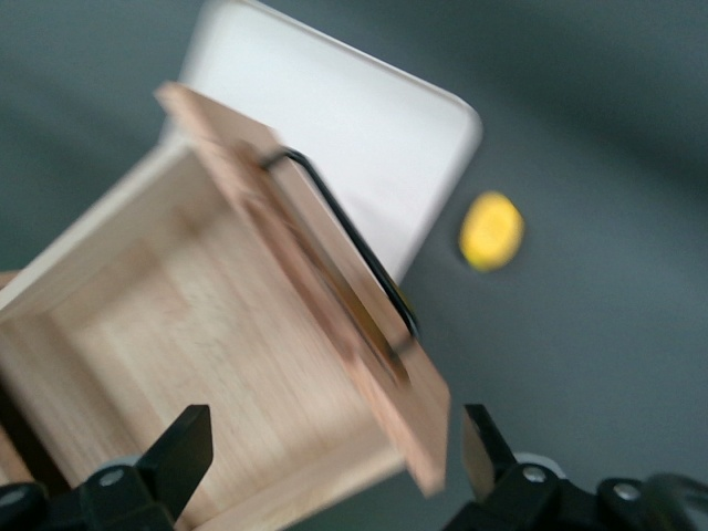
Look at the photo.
the drawer at <221, 331> ↔ pixel <155, 35> distance (meters): 0.478
nearer of pixel <115, 151> and the drawer at <221, 331>: drawer at <221, 331>
estimated depth of pixel <151, 99> (meters): 0.602
depth reading for pixel <387, 60> (meters): 0.517
further back: pixel <155, 35> or pixel <614, 358>: pixel <155, 35>
spatial distance pixel <151, 99> to pixel <631, 23> (meters): 0.607
pixel <631, 23> depth (meters): 0.453
viewer distance to pixel <184, 459> (meters): 0.121
